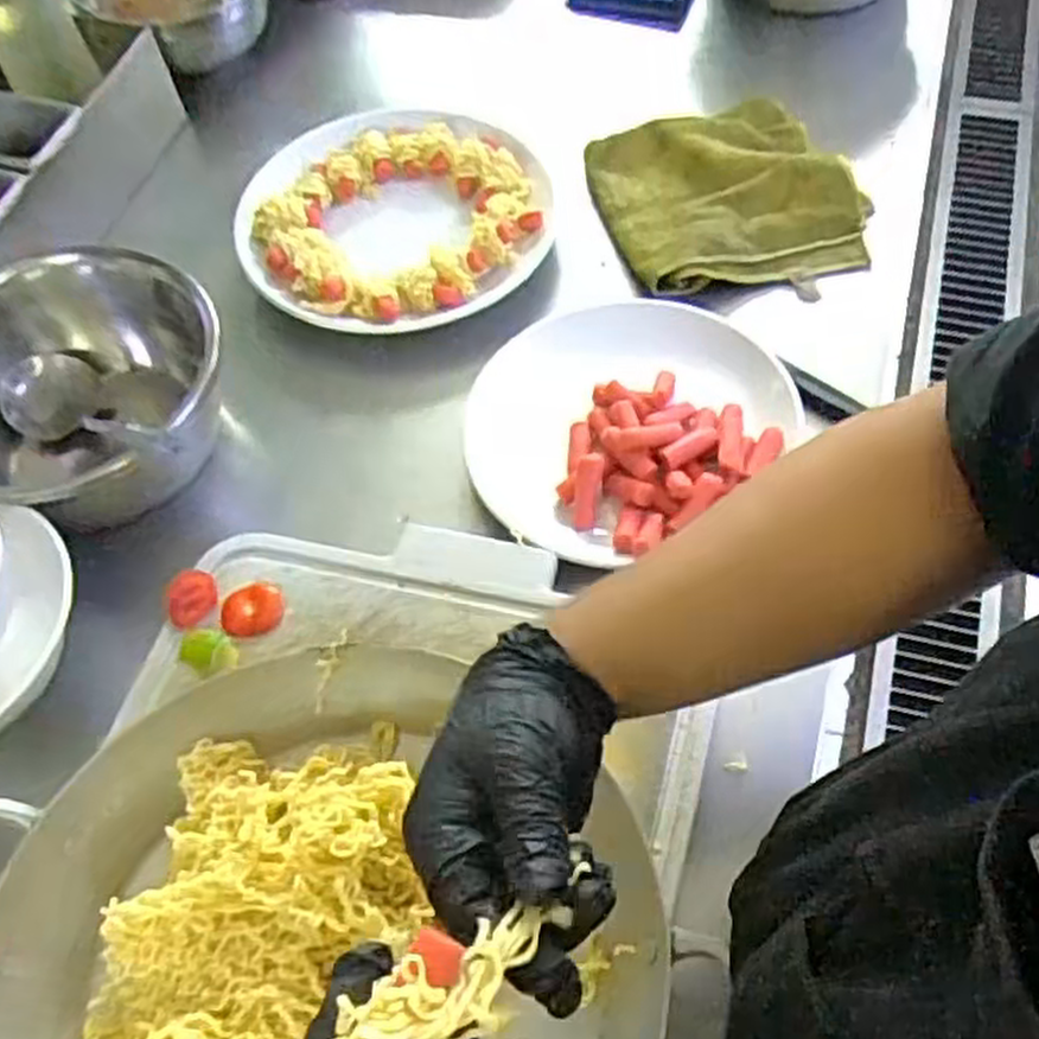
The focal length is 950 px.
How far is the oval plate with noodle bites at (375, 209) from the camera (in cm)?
80.1
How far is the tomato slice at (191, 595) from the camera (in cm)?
60.3
